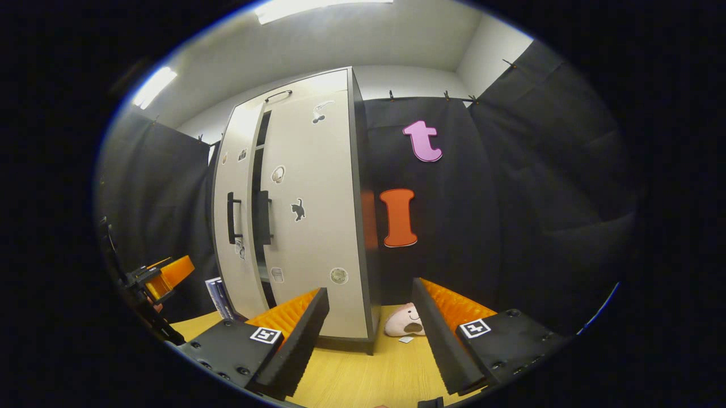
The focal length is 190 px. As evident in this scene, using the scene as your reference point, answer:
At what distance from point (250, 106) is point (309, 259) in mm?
693

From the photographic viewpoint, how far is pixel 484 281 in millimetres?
806

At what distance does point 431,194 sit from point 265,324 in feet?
3.086

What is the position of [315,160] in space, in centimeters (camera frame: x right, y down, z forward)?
(-12.3, -14.0, 43.7)

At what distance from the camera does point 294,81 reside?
19.34 inches

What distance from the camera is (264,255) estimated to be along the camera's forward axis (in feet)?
1.445

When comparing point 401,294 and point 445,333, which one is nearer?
point 445,333

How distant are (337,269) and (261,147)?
46.7 centimetres

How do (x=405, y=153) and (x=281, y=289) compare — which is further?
(x=405, y=153)

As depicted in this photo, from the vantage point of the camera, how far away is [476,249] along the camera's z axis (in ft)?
2.746

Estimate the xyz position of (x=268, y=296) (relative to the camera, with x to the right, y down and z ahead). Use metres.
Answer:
(-0.286, 0.301, 0.431)

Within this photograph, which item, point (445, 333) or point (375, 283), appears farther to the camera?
point (375, 283)

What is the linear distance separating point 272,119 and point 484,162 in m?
1.070

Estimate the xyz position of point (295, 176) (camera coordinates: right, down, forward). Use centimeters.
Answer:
(-17.8, -9.4, 44.1)

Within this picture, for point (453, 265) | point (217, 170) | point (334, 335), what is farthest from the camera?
point (453, 265)

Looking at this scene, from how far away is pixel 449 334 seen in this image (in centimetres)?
6.4

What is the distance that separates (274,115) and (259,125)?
63 mm

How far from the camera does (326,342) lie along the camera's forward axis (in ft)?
1.639

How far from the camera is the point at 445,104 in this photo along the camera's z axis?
0.928m

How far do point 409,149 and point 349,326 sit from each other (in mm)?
950

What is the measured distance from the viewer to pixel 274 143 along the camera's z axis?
0.463 meters

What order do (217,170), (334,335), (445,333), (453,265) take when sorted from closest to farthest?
(445,333) < (334,335) < (217,170) < (453,265)

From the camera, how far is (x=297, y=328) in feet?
0.265
